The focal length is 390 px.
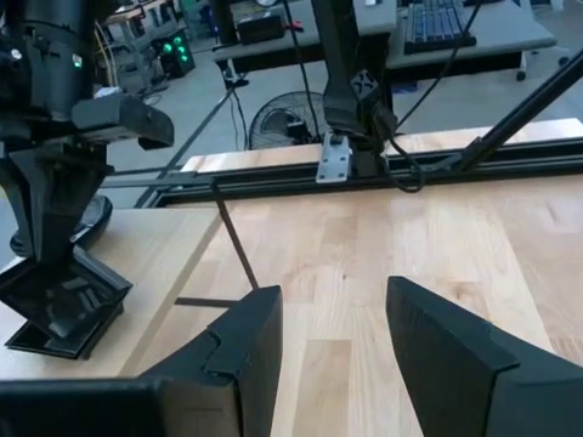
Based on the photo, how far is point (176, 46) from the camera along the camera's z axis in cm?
465.1

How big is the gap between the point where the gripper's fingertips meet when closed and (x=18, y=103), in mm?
238

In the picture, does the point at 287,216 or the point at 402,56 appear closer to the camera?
the point at 287,216

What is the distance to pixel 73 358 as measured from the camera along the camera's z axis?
25.9cm

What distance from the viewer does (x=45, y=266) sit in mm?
264

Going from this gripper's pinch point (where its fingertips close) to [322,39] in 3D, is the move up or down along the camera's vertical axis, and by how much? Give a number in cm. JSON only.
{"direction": "up", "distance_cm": 25.2}

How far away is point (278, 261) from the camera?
0.534 m

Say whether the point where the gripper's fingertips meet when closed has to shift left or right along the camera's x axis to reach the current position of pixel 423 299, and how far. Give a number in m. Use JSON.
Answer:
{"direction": "right", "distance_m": 0.019}

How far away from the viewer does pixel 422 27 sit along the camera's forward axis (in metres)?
1.027

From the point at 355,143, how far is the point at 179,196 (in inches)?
12.65

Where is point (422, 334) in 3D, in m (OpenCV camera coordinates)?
(0.027, 0.024, 0.081)

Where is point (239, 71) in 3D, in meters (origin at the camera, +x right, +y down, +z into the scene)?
(-0.136, -0.390, 1.044)

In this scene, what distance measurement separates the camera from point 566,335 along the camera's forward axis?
0.365 metres

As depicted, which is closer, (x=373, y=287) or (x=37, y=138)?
(x=37, y=138)

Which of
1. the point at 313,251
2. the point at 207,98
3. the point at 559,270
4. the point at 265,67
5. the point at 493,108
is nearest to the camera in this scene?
the point at 559,270

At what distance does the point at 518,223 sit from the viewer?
1.635 ft

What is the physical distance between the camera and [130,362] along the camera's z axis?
0.263 metres

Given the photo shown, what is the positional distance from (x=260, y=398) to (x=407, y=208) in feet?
1.742

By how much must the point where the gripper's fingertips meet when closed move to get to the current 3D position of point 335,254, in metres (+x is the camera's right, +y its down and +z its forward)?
(0.048, 0.028, 0.413)

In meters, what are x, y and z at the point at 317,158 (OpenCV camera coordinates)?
(0.048, -0.110, 0.722)

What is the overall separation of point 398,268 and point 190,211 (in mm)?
257

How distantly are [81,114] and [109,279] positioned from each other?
119 millimetres

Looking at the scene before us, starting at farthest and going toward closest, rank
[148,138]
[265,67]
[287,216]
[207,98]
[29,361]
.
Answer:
[207,98] → [265,67] → [287,216] → [29,361] → [148,138]

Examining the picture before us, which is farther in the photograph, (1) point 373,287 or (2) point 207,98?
(2) point 207,98

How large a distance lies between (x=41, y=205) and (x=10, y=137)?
1.80 inches

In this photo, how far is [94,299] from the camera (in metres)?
0.272
